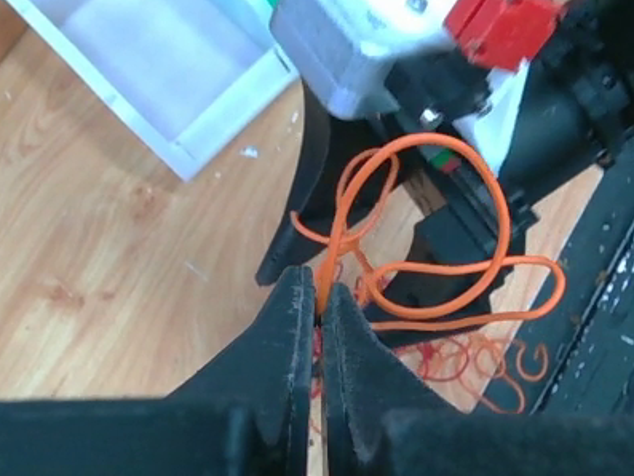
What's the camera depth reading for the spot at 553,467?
33 mm
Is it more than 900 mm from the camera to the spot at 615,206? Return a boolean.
False
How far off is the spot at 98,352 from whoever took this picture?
486 mm
